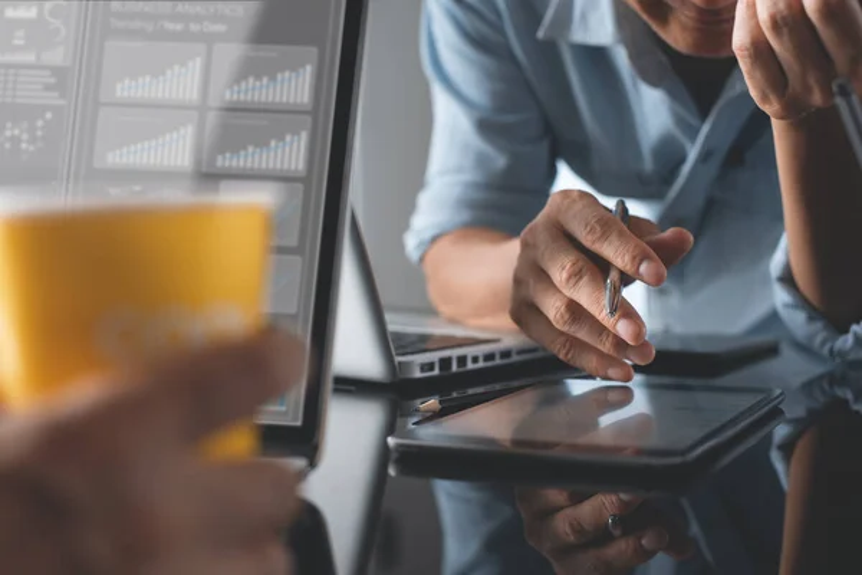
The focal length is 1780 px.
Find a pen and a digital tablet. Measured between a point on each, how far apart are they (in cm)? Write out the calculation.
Pen: pixel (615, 270), depth ≈ 132.3 cm
Digital tablet: pixel (591, 436), depth ≈ 103.8 cm
Offset in the image plane ≈ 10.8 cm
Depth offset = 132.3 - 103.8 = 28.5 cm
Straight-line distance = √(offset in the image plane² + depth offset²) = √(10.8² + 28.5²) = 30.5 cm
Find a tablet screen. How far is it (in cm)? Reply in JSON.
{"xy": [601, 419], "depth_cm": 109.3}
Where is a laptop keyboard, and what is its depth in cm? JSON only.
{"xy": [431, 342], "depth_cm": 139.9}
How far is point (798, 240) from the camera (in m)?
1.57
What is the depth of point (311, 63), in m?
1.02
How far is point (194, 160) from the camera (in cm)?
101.5
